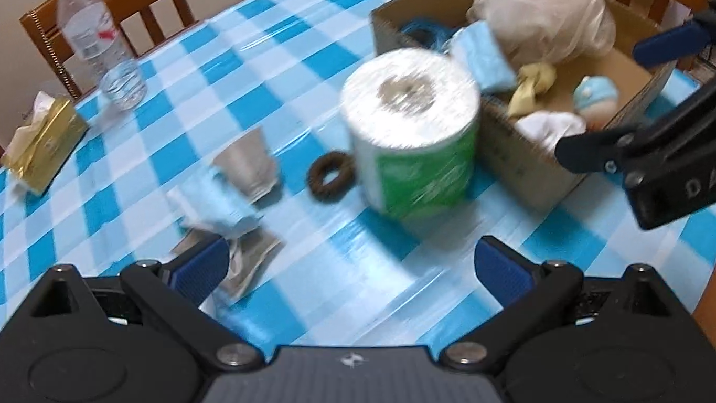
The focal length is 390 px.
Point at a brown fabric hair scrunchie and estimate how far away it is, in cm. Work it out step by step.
Position in the image: (334, 161)
Edges: (331, 151), (331, 200)
Size in pixels = 200 - 151 = 49 px
Physical size ≈ 4.4 cm
Depth = focal length · physical size / size in pixels = 390 · 4.4 / 49 = 35.0 cm
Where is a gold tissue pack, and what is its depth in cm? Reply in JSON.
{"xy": [40, 147], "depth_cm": 40.7}
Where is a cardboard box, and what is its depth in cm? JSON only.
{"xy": [526, 169], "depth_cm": 27.5}
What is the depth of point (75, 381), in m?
0.04
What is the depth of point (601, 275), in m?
0.25
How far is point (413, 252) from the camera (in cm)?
29.9
